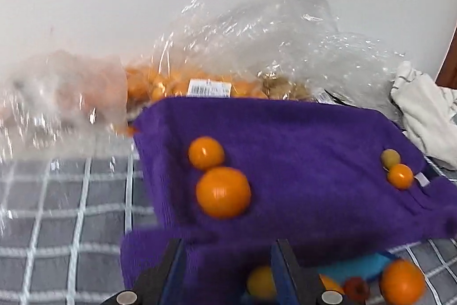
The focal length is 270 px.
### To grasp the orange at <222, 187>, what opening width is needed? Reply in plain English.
The true width of the orange at <222, 187> is 4.2 cm.

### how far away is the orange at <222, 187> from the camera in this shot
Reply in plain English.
The camera is separated from the orange at <222, 187> by 20.6 cm.

